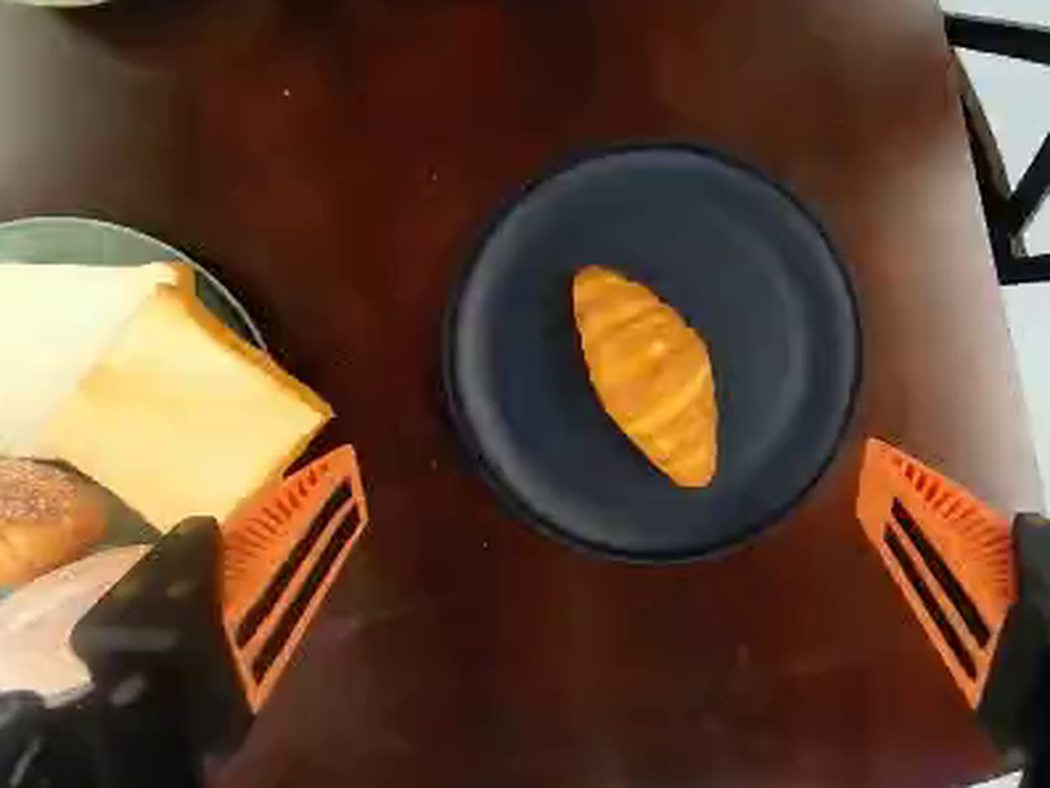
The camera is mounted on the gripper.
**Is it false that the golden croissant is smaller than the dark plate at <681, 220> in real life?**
no

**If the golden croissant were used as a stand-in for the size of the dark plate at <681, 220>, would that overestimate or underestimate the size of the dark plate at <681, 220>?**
underestimate

